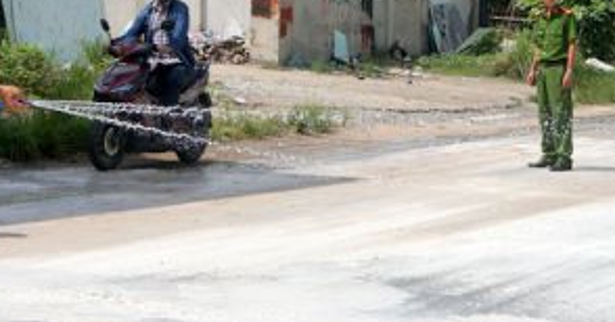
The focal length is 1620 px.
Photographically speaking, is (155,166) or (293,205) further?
(155,166)

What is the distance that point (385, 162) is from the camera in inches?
631

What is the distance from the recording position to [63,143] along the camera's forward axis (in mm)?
15139

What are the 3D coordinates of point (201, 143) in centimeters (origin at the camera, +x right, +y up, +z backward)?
(-98, 17, -1506)

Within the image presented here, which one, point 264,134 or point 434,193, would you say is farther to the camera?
point 264,134

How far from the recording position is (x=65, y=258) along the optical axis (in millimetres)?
9551

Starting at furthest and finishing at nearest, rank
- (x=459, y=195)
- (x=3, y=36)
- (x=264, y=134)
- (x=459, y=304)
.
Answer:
(x=3, y=36) > (x=264, y=134) > (x=459, y=195) > (x=459, y=304)

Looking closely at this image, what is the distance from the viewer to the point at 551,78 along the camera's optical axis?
1509 cm

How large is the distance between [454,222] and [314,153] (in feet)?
18.4

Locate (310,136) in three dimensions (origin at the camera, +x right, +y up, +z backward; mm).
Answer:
(36, 275, -18484)

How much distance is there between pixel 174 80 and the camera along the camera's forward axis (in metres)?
14.6

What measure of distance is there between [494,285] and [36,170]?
21.5 feet

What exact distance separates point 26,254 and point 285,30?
779 inches

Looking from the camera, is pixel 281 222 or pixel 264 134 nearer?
pixel 281 222

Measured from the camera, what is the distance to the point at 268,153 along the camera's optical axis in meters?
16.4

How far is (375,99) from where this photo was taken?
2478 centimetres

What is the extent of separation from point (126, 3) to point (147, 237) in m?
21.1

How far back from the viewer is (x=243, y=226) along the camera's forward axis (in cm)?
1102

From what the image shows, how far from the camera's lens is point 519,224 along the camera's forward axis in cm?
1122

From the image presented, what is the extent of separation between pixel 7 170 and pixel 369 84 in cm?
1369

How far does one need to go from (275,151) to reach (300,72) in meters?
12.0

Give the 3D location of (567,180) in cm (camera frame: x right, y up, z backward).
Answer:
(231, -18, -1426)

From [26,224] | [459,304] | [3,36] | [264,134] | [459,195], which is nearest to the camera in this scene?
[459,304]
